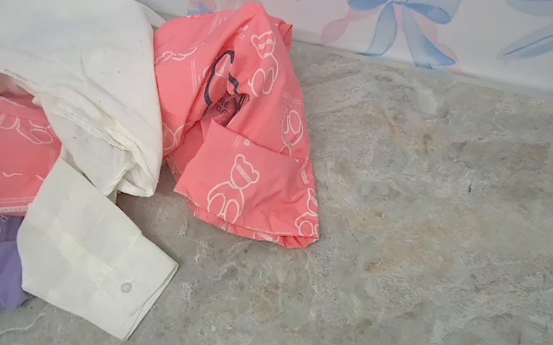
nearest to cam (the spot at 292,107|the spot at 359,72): the spot at 292,107
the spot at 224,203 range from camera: 42.6 centimeters
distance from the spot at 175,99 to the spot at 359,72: 27.0 centimeters
